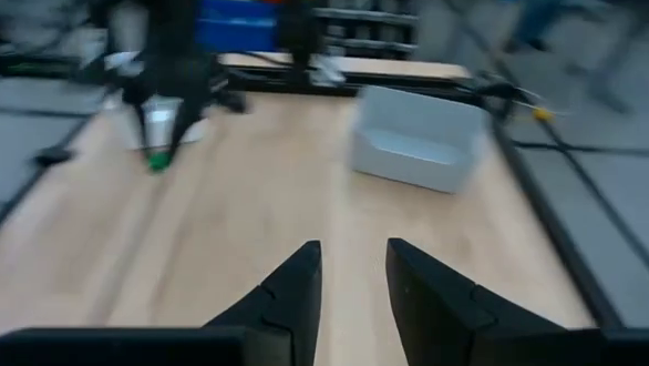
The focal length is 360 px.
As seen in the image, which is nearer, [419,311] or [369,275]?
[419,311]

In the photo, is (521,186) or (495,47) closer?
(521,186)

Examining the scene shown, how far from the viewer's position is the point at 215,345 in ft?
0.113

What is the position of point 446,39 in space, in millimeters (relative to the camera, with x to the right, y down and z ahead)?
(984, -1154, 2928)

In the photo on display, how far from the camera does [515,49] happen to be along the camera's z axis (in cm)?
320.5

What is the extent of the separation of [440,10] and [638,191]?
2.343 metres

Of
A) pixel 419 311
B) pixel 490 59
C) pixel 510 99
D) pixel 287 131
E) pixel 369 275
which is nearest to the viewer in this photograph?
pixel 419 311

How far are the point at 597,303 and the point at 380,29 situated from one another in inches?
83.93

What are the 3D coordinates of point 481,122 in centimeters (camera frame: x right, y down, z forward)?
(24.2, -9.3, 56.0)

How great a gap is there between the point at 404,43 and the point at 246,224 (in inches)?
83.78

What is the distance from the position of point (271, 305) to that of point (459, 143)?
0.604m

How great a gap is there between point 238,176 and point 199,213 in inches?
3.40

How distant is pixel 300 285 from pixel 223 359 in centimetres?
3.9

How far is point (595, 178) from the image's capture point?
195.2 centimetres

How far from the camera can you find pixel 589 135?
2.262 meters

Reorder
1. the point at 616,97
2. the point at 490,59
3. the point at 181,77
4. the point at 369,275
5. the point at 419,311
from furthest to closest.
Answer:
the point at 490,59, the point at 616,97, the point at 369,275, the point at 181,77, the point at 419,311

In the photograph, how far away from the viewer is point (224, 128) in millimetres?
635

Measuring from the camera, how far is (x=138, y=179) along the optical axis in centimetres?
52.7

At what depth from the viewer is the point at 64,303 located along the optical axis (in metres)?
0.378

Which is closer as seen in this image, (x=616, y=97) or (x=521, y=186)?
(x=521, y=186)

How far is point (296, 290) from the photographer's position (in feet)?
0.234

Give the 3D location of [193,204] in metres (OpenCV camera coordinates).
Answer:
(-0.183, 0.030, 0.497)

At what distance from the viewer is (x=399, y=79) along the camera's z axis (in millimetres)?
782
